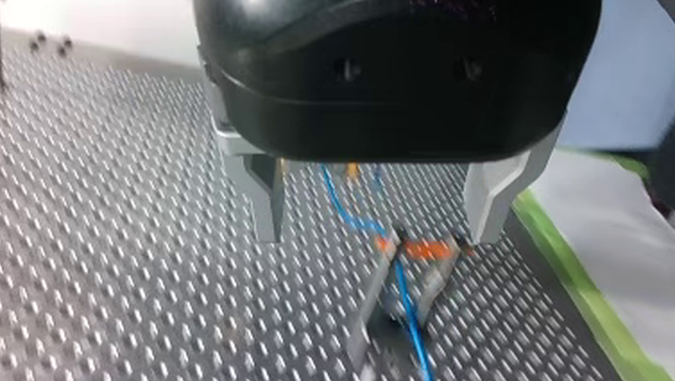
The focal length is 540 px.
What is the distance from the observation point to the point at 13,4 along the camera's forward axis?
732mm

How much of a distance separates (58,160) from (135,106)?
0.136 m

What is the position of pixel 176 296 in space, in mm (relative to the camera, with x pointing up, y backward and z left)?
(-72, -372, 110)

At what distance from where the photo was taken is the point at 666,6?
1089 millimetres

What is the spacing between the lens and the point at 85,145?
1.632ft

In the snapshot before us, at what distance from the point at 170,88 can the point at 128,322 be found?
1.218 feet

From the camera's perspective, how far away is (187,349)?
1.105 feet

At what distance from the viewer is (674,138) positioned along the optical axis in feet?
2.695

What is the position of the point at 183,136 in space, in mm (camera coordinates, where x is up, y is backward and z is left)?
(55, -559, 158)

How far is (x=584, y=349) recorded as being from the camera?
44.0 centimetres

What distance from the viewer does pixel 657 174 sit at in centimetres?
82.8

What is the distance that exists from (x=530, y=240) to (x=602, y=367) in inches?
6.57

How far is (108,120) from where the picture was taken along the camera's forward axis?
0.547 meters

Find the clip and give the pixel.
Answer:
[418,249]

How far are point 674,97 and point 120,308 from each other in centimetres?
96.5

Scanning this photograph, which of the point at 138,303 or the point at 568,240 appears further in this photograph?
the point at 568,240

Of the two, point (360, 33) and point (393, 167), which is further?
point (393, 167)

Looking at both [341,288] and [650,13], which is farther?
[650,13]
